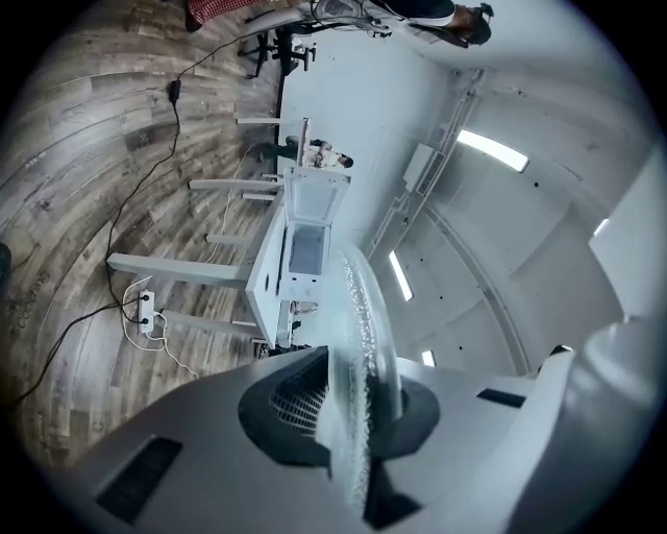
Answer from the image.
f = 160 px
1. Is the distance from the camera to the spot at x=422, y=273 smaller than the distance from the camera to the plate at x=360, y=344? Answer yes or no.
no
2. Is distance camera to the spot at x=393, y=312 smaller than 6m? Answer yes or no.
yes
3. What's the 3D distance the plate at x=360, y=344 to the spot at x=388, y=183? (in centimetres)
I'd say 392.1cm.
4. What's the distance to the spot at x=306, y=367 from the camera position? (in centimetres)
8.0cm, roughly.
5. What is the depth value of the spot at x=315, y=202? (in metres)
Roughly 0.680m.
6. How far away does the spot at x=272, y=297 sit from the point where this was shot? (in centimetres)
It's about 65.6cm away.
